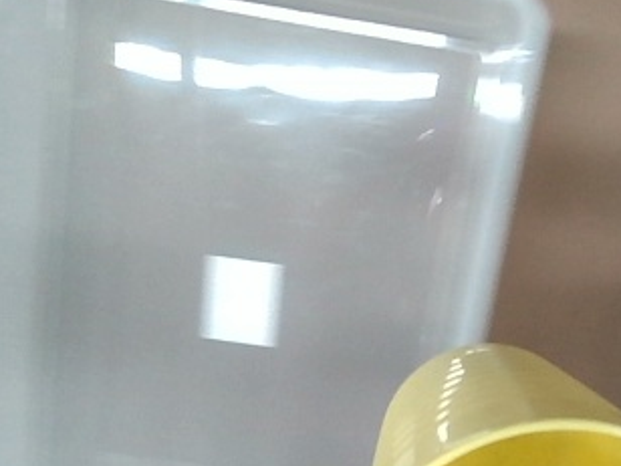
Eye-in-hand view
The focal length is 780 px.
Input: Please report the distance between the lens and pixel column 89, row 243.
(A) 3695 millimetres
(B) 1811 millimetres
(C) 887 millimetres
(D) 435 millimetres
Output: D
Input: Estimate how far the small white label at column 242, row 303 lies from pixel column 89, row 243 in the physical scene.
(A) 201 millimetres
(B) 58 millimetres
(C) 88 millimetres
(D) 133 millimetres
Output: C
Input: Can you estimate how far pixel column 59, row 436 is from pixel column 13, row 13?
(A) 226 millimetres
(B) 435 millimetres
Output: A
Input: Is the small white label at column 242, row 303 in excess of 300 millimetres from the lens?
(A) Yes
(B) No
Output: A
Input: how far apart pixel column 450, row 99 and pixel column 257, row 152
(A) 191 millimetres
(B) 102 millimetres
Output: B
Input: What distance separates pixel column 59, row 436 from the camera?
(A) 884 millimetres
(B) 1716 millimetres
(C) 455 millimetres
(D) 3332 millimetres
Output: C
